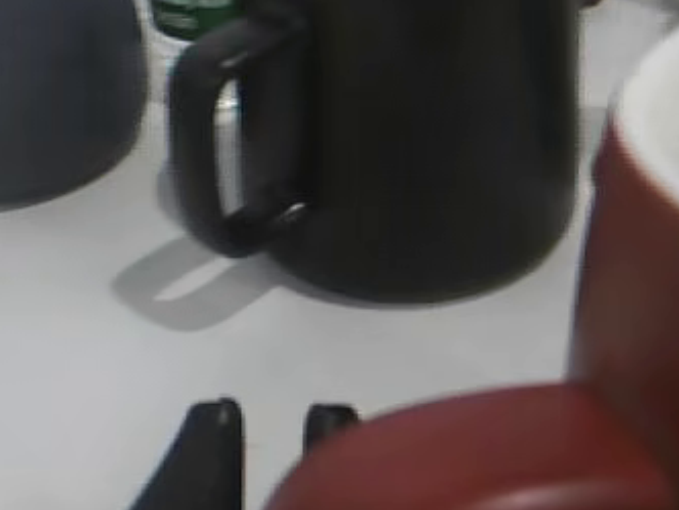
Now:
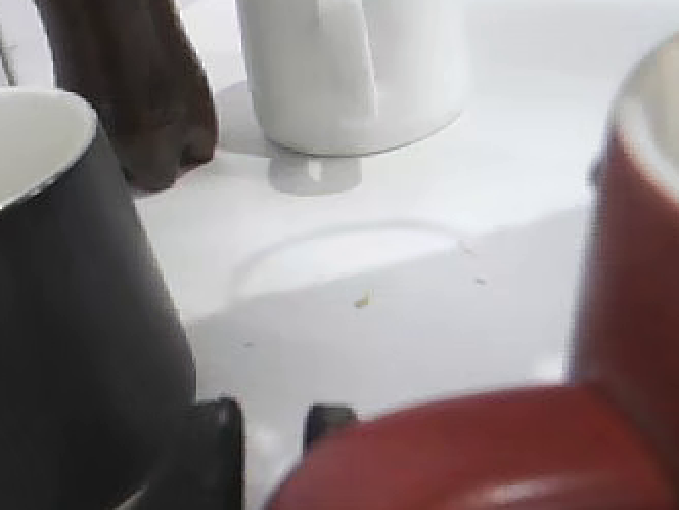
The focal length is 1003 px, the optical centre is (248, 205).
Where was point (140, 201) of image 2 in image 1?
hidden
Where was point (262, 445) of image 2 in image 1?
hidden
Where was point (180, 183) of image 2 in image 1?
hidden
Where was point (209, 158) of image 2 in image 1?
[597, 2]
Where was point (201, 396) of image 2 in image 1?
[573, 217]
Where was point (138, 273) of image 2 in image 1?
[565, 67]
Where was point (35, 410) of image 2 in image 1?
[440, 170]
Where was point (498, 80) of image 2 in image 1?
out of view
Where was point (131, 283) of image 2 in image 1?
[559, 75]
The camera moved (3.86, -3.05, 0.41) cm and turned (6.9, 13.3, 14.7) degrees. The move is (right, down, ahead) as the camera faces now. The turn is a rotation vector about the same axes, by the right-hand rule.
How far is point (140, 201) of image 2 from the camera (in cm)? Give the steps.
Match in image 1: hidden, so can't triangulate
Estimated depth ≈ 38.8 cm
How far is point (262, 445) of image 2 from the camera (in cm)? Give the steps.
Match in image 1: hidden, so can't triangulate
Estimated depth ≈ 25.7 cm
